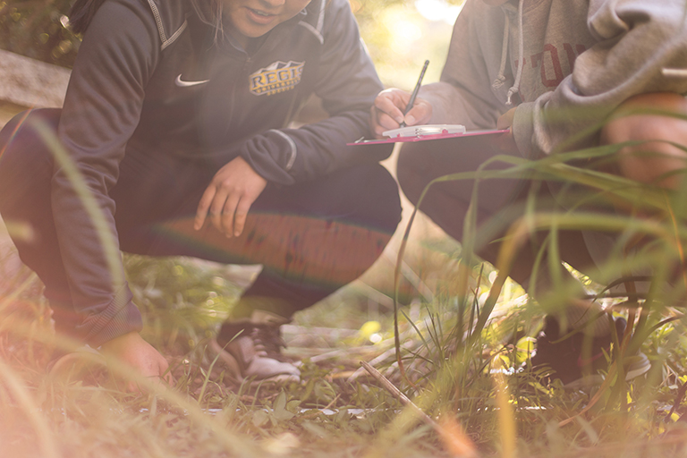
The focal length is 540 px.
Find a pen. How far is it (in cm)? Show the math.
Position in the image: (414, 92)
Edges: (401, 126), (428, 60)
Apparent span = √((428 - 401)² + (126 - 60)²) = 71 px
Actual span ≈ 14.0 cm
Distance from the camera = focal length · actual span / apparent span = 540 · 14.0 / 71 = 106.5 cm
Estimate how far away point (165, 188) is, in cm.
114.0
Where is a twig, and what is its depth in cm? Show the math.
Position in the image: (400, 395)
Edges: (360, 361), (442, 431)
Apparent span = √((442 - 360)² + (431 - 361)²) = 108 px
Actual span ≈ 15.3 cm
Distance from the camera = focal length · actual span / apparent span = 540 · 15.3 / 108 = 76.5 cm
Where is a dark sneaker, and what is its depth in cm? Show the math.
Position in the image: (580, 361)
Edges: (536, 350), (650, 365)
Apparent span = √((650 - 536)² + (365 - 350)²) = 115 px
Actual span ≈ 20.9 cm
Distance from the camera = focal length · actual span / apparent span = 540 · 20.9 / 115 = 98.1 cm
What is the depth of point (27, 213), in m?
0.962
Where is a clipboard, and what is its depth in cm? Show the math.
Position in the image: (425, 133)
Edges: (346, 144), (509, 130)
Apparent span = √((509 - 346)² + (144 - 130)²) = 164 px
Actual span ≈ 29.7 cm
Distance from the camera = focal length · actual span / apparent span = 540 · 29.7 / 164 = 97.8 cm
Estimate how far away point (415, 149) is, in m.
1.161
